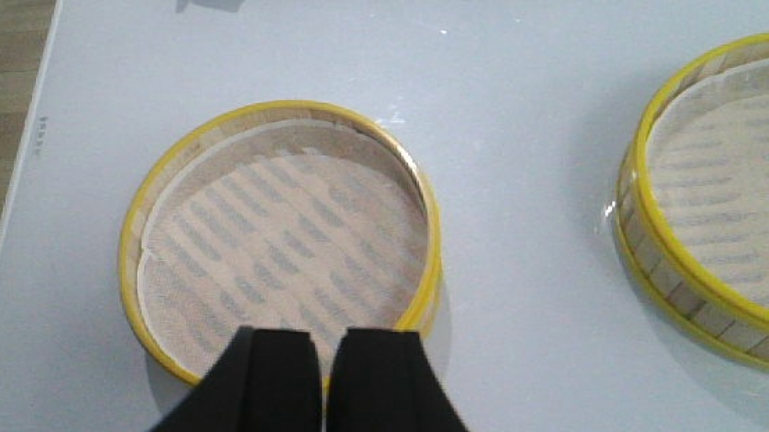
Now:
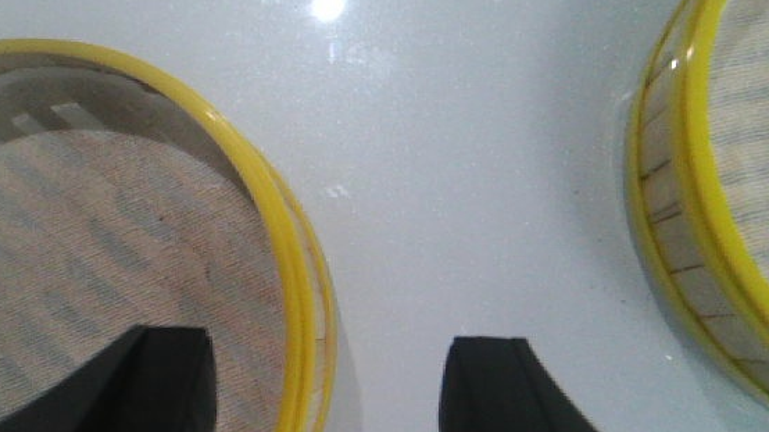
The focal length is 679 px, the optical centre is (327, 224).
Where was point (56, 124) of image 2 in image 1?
[298, 151]
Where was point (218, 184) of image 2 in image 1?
[388, 184]
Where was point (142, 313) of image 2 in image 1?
[338, 246]
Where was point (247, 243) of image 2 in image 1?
[401, 214]
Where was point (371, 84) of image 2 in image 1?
[469, 152]
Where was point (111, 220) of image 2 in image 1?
[325, 199]
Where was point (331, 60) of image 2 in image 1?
[447, 139]
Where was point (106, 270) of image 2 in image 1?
[320, 224]
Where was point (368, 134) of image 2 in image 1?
[466, 177]
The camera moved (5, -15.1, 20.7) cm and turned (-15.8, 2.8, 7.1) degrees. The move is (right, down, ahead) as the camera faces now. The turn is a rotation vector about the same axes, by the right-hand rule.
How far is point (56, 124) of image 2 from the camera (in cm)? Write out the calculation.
In image 1: (298, 151)
Lens distortion: small
Corrected for the turn = (298, 151) rotated by (15.8, -2.8, -7.1) degrees = (240, -43)
Disparity in x = 240 - 56 = 184 px
Pixels from centre = 240 - 327 = -87 px
Depth = (focal length * move right - pixels from centre * move ahead) / disparity = (679 * 5 - (-87) * 20.7) / 184 = (3395 - (-1800.9)) / 184 = 5195.9 / 184 = 28.2 cm
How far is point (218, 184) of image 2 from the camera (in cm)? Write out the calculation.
In image 1: (388, 184)
Lens distortion: small
Corrected for the turn = (388, 184) rotated by (15.8, -2.8, -7.1) degrees = (339, -17)
Disparity in y = -17 - 184 = -201 px
Pixels from centre = -17 - 224 = -241 px
Depth = (focal length * move down - pixels from centre * move ahead) / disparity = (679 * (-15.1) - (-241) * 20.7) / (-201) = (-10252.9 - (-4988.7)) / (-201) = -5264.2 / (-201) = 26.2 cm
